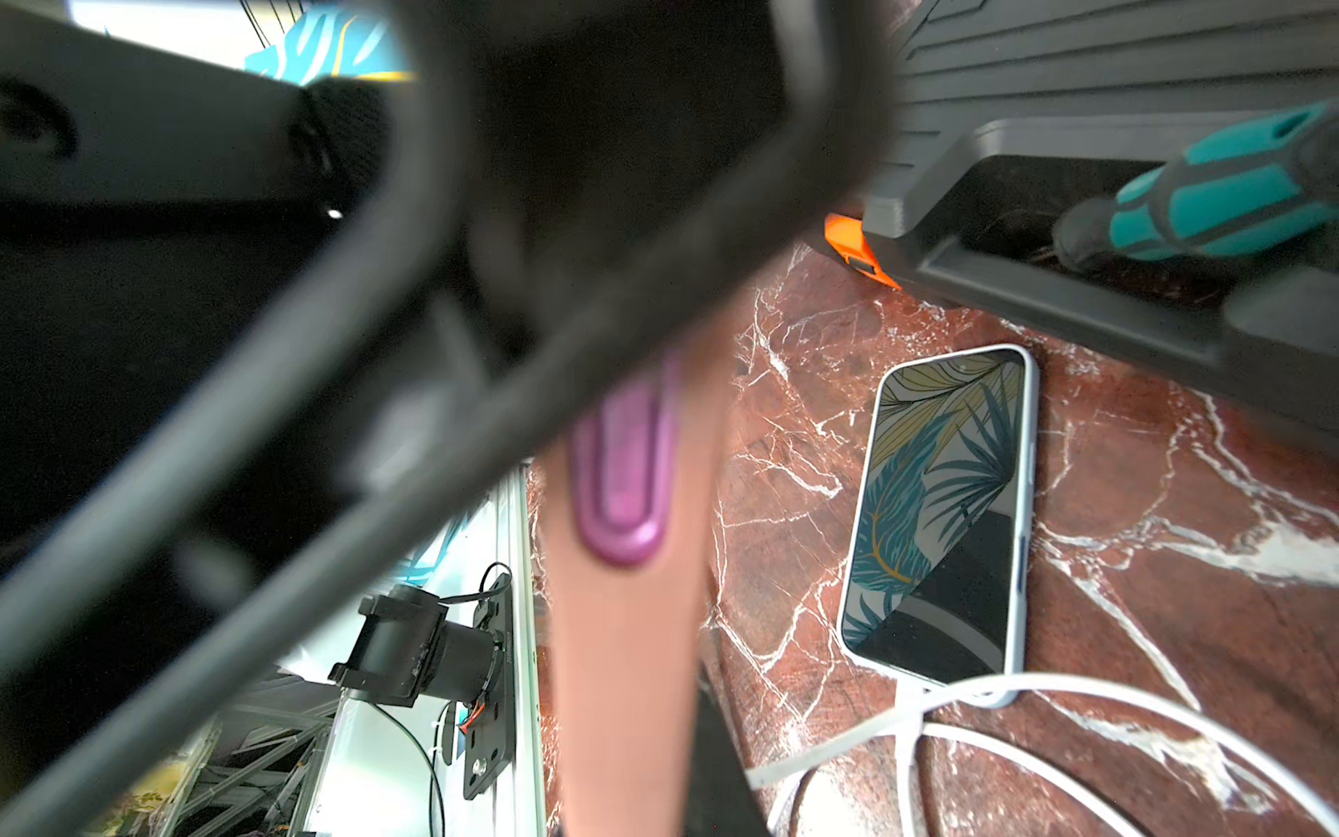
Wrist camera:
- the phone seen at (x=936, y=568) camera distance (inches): 8
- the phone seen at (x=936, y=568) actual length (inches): 6
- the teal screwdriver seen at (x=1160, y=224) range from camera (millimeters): 128
